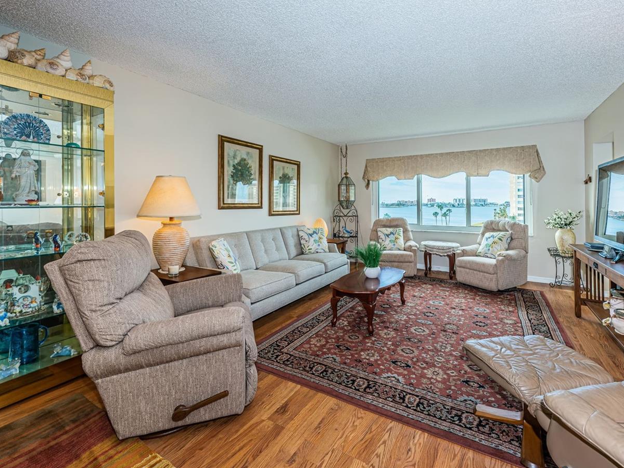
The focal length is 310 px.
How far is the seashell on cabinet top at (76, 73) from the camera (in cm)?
218.6
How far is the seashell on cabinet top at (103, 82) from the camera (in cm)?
229.7
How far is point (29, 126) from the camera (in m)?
2.02
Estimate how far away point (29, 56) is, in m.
1.92
